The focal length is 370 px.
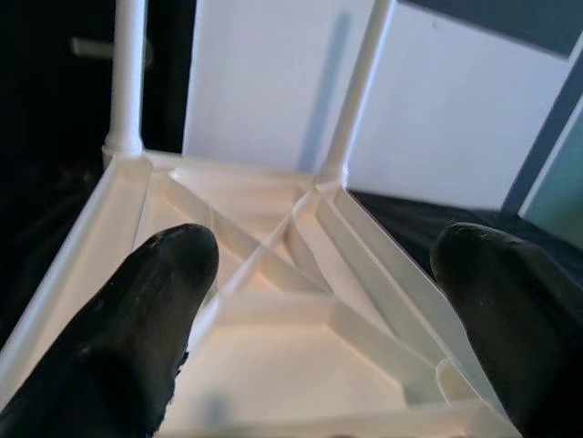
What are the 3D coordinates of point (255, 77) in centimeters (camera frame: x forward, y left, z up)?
(62.7, 6.9, 23.8)

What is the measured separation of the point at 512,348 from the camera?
0.074m

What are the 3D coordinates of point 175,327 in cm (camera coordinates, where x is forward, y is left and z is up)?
(7.8, 2.5, -2.3)

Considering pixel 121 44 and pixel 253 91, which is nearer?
pixel 121 44

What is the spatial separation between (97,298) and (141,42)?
46.1cm

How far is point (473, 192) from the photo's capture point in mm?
871

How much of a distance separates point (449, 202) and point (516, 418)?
0.848m

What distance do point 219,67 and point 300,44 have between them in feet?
0.458

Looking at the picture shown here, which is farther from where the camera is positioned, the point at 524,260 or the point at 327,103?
the point at 327,103

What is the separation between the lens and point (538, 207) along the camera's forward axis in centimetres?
90.7

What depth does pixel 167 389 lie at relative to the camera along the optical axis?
0.075 metres

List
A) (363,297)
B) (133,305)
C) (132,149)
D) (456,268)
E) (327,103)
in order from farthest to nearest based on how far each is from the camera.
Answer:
1. (327,103)
2. (132,149)
3. (363,297)
4. (456,268)
5. (133,305)

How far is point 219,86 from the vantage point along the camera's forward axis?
0.617m

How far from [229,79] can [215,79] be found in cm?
2.3

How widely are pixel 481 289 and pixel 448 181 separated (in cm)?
82.2

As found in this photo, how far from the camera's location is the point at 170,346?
0.075 m

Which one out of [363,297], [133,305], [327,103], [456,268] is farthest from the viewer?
[327,103]

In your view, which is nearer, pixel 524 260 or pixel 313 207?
pixel 524 260

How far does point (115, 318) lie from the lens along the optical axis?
61mm

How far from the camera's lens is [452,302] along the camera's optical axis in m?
0.100

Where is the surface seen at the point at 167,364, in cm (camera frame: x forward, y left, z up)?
(7.4, 2.6, -2.9)

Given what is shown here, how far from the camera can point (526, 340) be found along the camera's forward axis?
0.070 meters

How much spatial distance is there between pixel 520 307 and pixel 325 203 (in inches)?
18.19
